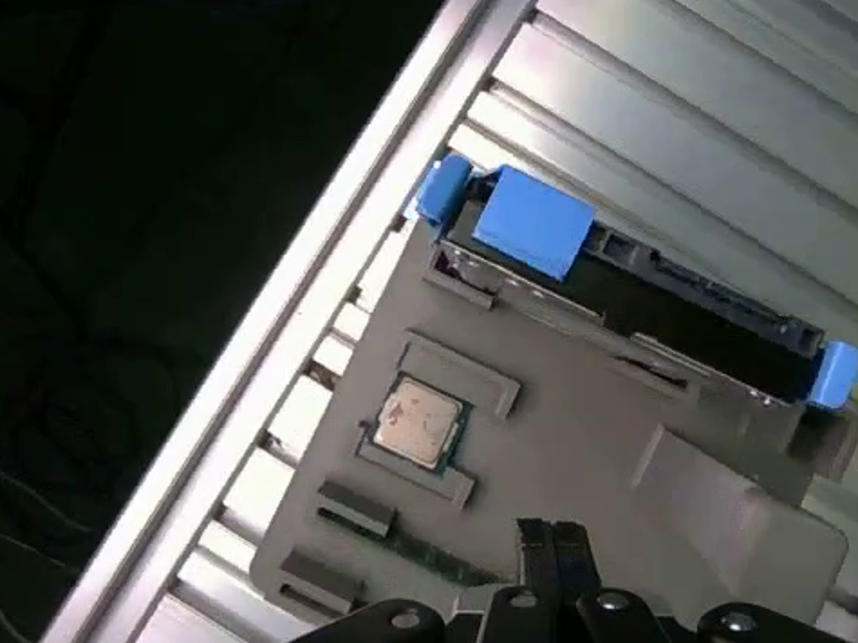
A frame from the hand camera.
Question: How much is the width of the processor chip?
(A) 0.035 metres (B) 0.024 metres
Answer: (A)

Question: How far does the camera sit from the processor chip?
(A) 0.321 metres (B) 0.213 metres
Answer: (A)

